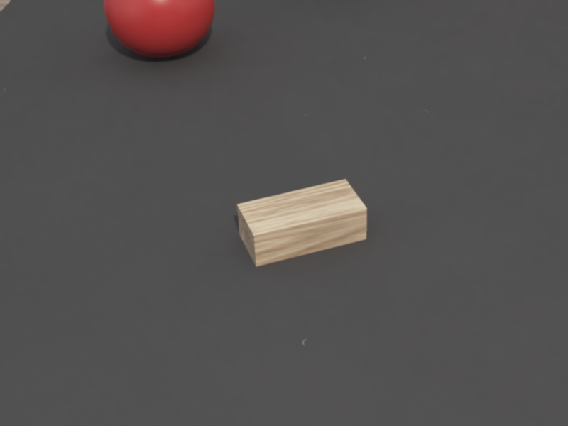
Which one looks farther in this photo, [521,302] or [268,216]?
[268,216]

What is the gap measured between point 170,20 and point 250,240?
0.587ft

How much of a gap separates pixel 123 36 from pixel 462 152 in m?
0.205

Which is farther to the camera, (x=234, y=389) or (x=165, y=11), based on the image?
(x=165, y=11)

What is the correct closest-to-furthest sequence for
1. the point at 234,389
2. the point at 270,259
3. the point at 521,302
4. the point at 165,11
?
the point at 234,389 → the point at 521,302 → the point at 270,259 → the point at 165,11

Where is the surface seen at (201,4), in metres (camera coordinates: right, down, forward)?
(-0.046, -0.117, 0.536)

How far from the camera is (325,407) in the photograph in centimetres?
33.9

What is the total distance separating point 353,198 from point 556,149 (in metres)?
0.120

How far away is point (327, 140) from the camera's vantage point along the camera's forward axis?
0.482 meters

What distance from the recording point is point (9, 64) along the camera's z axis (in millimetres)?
564

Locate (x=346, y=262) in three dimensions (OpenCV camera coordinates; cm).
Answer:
(2.7, 2.1, 40.4)

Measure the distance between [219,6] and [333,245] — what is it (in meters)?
0.261

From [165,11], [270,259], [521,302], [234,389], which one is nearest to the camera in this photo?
[234,389]

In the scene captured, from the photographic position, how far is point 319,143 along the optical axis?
18.91 inches

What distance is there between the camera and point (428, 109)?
0.503 m

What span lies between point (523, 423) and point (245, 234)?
0.469ft

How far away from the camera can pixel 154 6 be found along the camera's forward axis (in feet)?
1.716

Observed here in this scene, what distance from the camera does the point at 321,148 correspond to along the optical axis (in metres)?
0.477

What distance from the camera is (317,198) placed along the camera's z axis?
0.414 metres

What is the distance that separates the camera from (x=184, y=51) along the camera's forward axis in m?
0.553

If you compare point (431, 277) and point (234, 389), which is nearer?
point (234, 389)

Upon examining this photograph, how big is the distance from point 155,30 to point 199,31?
0.090 ft

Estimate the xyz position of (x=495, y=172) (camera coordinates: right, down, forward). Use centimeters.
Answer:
(10.1, -1.9, 45.4)
